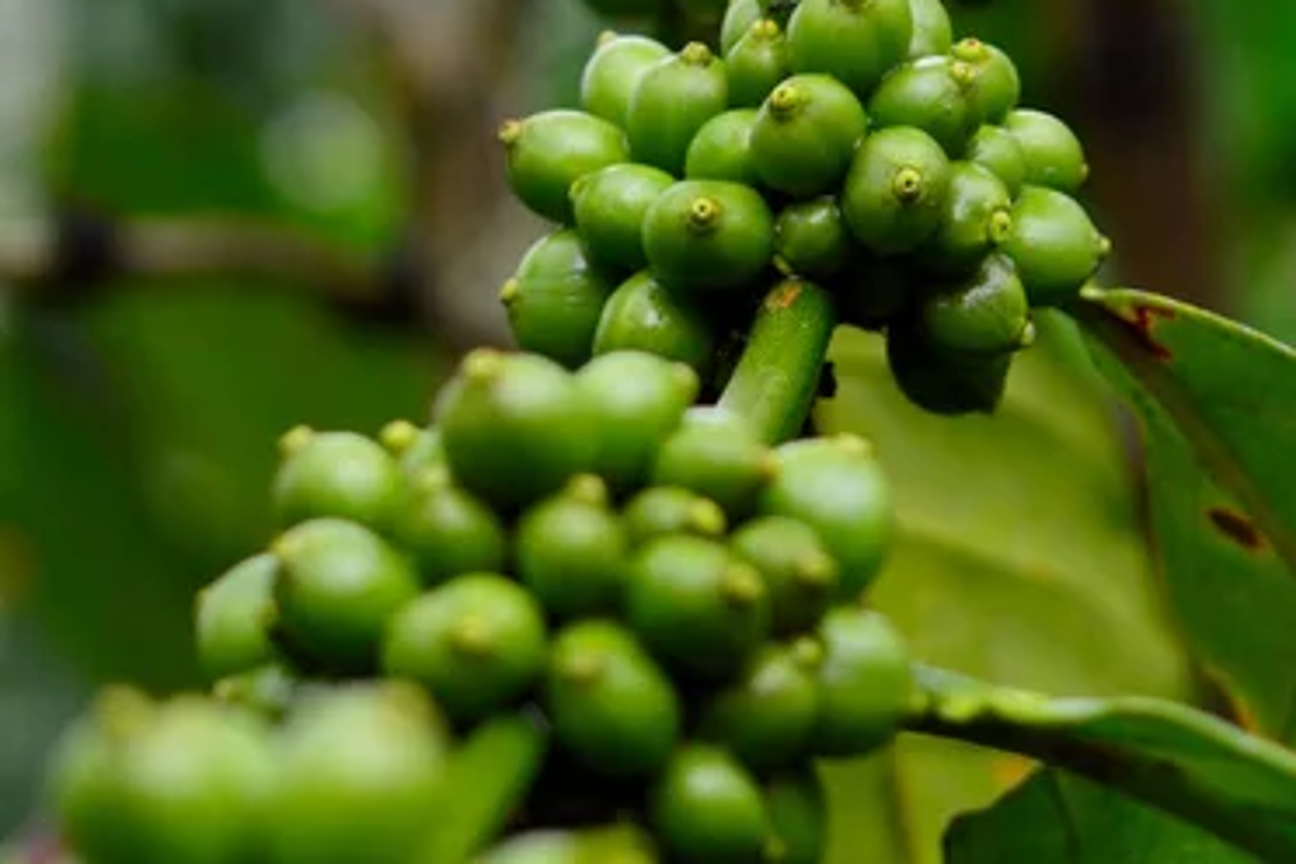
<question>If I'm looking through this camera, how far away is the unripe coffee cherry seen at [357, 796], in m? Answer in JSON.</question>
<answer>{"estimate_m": 0.223}</answer>
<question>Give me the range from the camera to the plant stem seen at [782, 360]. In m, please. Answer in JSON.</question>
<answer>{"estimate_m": 0.271}</answer>
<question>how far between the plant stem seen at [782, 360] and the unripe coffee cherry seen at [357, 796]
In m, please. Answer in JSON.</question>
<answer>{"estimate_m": 0.058}</answer>
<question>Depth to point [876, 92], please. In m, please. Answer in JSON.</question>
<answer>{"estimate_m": 0.276}</answer>
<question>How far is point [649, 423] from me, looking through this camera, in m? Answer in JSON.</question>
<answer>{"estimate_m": 0.253}</answer>
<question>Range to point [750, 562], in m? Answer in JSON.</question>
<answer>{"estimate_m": 0.249}</answer>
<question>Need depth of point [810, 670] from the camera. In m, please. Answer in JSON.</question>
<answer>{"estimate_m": 0.250}</answer>
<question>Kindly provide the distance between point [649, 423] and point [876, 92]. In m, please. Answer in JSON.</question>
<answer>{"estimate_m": 0.035}</answer>
